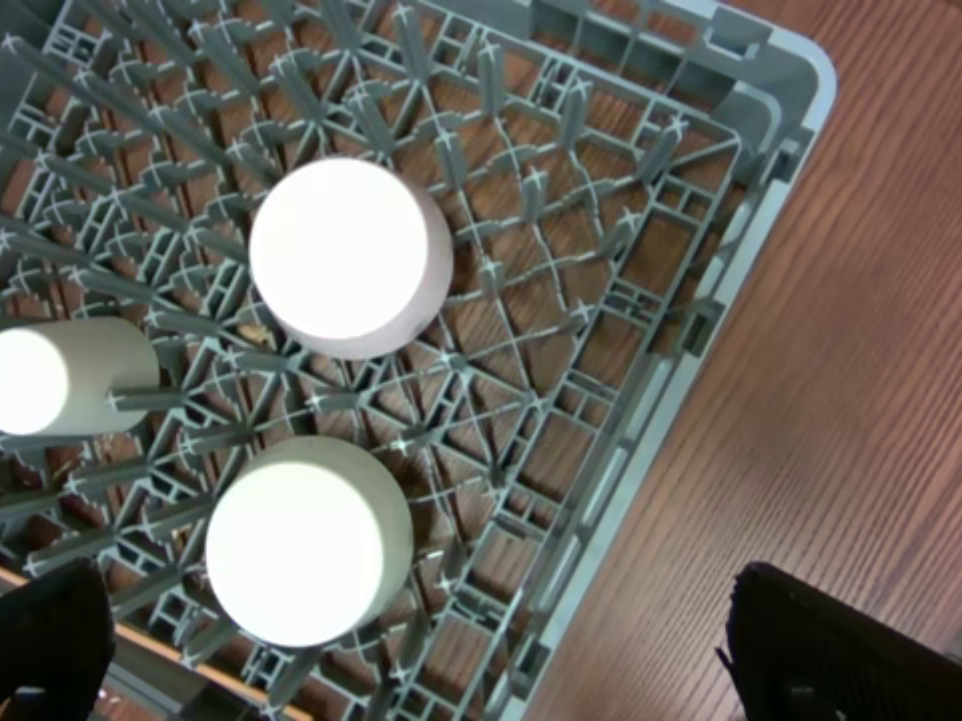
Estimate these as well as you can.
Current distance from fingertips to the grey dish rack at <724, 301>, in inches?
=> 10.8 in in a straight line.
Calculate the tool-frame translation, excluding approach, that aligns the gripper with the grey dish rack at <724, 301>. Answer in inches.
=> Go 5.9 in to the right and 1.4 in down.
